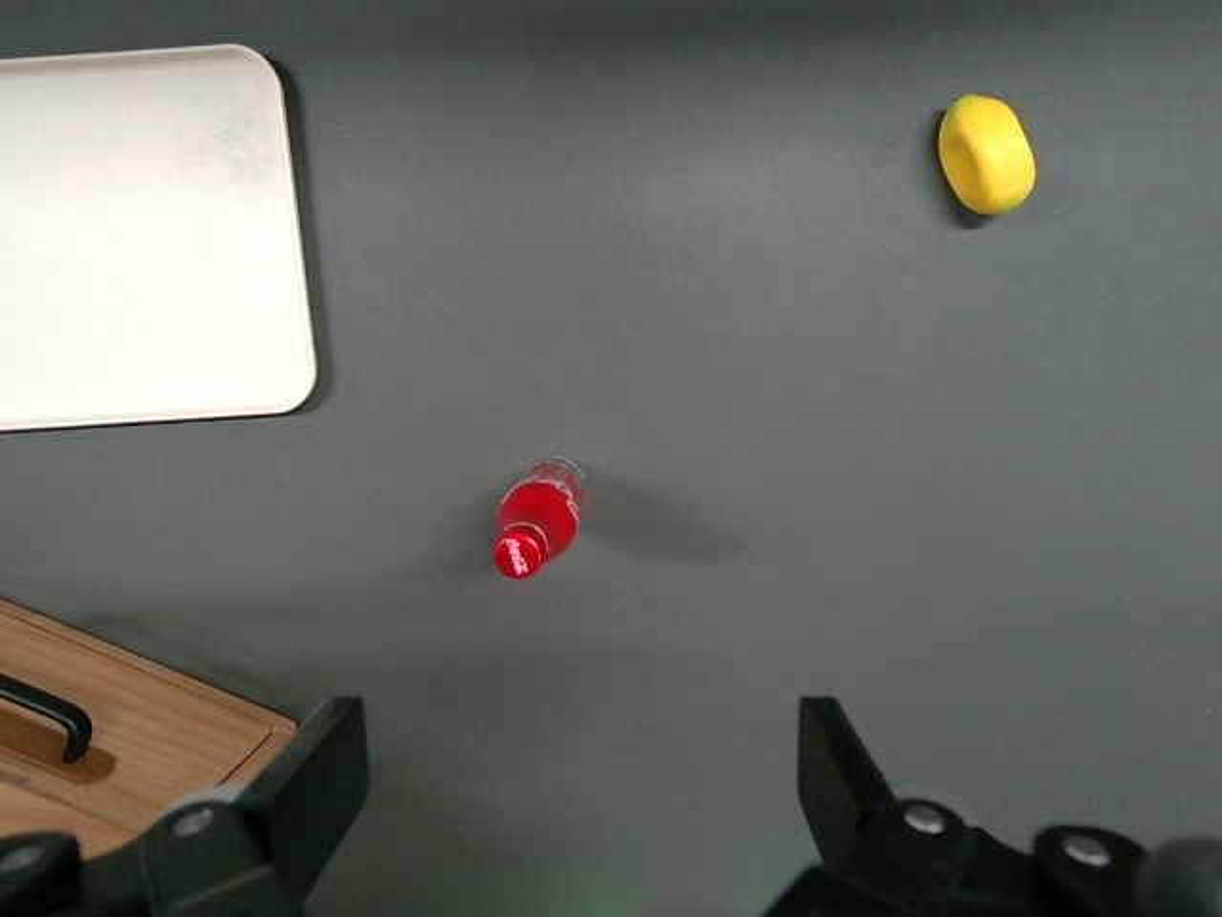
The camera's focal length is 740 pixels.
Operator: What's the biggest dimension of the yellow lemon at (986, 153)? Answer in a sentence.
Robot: Judging from the image, the yellow lemon at (986, 153) is about 8.5cm long.
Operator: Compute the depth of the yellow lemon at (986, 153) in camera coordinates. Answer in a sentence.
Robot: Relative to the camera, the yellow lemon at (986, 153) sits at a depth of 49.2cm.
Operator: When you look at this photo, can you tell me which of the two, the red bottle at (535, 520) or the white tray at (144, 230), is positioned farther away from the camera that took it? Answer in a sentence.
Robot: Out of the red bottle at (535, 520) and the white tray at (144, 230), the one further from the camera is the white tray.
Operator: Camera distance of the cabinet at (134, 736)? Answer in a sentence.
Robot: The cabinet at (134, 736) has a depth from the camera of 53.5cm.
